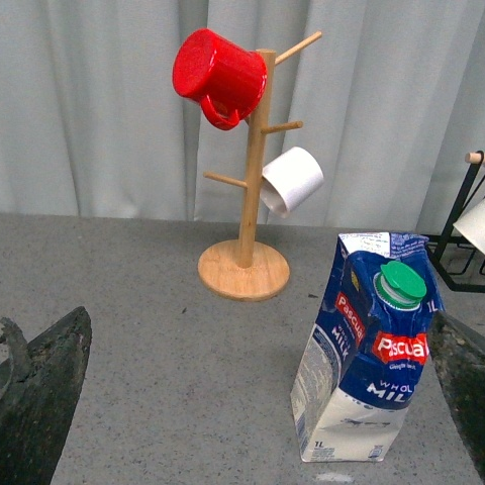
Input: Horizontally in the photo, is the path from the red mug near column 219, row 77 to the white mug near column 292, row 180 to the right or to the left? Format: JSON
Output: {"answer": "right"}
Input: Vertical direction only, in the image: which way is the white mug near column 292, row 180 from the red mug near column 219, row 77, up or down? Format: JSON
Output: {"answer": "down"}
